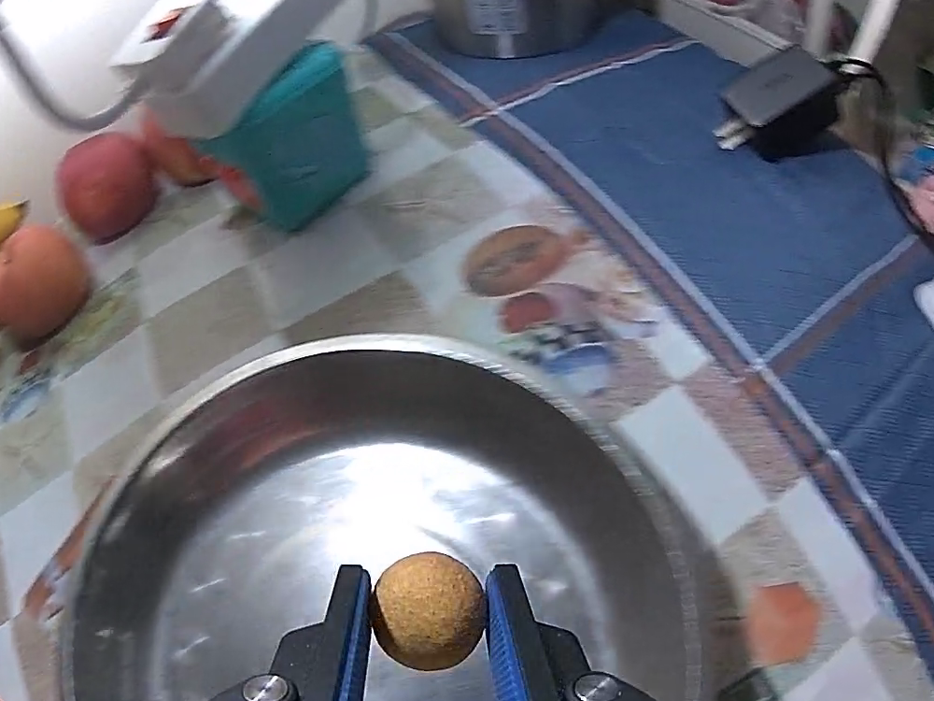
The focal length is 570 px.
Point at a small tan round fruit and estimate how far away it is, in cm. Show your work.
Position in the image: (426, 600)
Endpoints: (421, 552), (435, 669)
Apparent size = sqrt((435 - 421)^2 + (669 - 552)^2) = 118 px
Actual size ≈ 2.5 cm
Distance = focal length * actual size / apparent size = 570 * 2.5 / 118 = 12.1 cm
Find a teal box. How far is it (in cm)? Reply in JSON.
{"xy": [296, 149], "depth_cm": 25.9}
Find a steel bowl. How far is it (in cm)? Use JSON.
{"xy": [369, 452], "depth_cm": 22.8}
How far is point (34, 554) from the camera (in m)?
0.247
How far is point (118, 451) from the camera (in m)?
0.260
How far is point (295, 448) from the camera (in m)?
0.232
